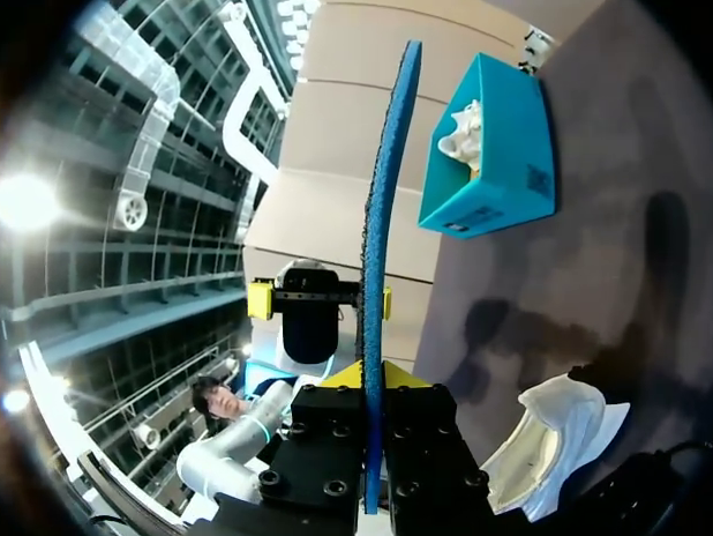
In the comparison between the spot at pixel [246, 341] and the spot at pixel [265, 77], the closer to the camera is the spot at pixel [265, 77].
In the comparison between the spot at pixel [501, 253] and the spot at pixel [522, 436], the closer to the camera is the spot at pixel [522, 436].
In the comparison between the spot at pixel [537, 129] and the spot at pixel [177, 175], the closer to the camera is the spot at pixel [537, 129].
